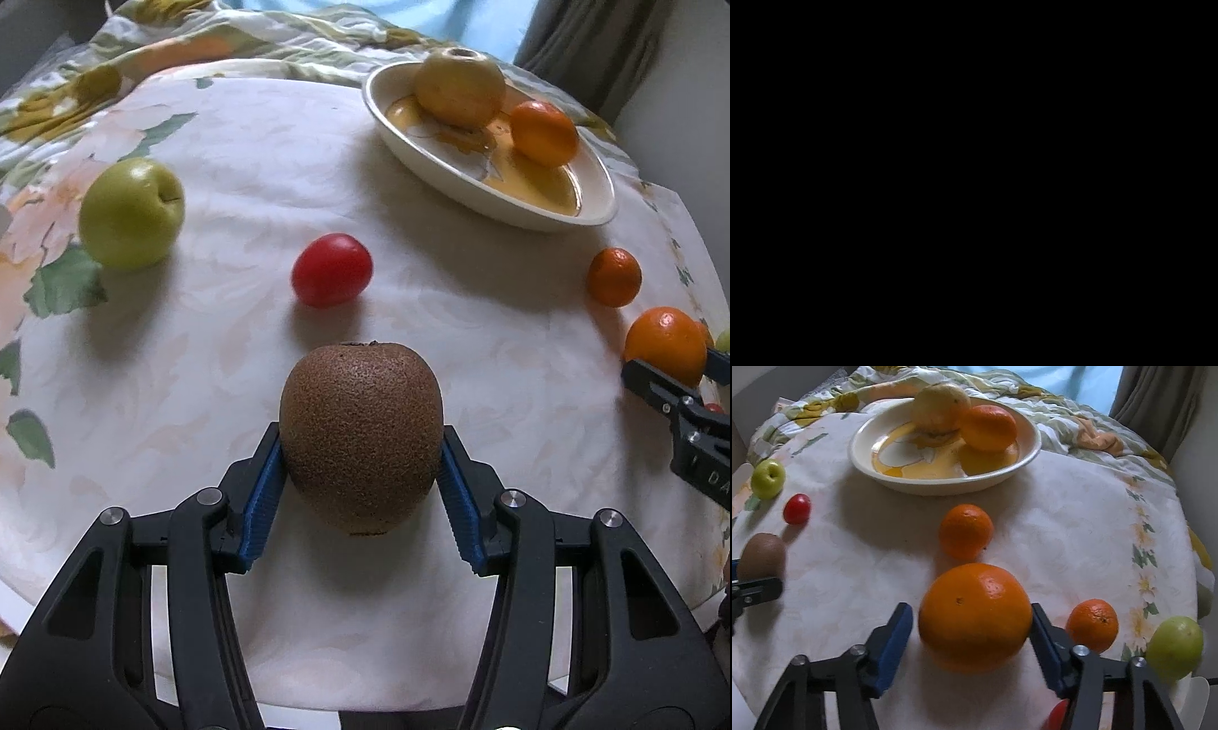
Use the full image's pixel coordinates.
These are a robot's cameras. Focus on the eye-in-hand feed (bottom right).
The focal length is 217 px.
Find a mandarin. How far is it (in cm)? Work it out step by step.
Pixel: (965, 531)
Edges: (948, 556), (981, 509)
Span in pixels = sqrt((981 - 948)^2 + (556 - 509)^2) = 57 px
Real span: about 3.8 cm
Distance = focal length * real span / span in pixels = 217 * 3.8 / 57 = 14.5 cm
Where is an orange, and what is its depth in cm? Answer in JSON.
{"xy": [974, 616], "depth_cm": 8.9}
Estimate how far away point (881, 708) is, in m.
0.101
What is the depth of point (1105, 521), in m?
0.180
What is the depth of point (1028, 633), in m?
0.099
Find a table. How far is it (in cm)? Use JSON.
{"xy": [1090, 523], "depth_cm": 17.8}
